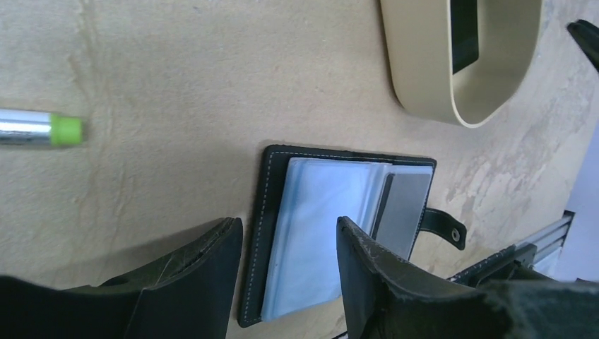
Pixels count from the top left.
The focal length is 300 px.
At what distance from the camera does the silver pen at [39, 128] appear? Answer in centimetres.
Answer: It's about 9.1 centimetres away.
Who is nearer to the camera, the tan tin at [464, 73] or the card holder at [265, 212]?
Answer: Pretty sure it's the card holder.
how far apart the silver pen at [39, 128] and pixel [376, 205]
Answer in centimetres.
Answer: Close to 17.3 centimetres.
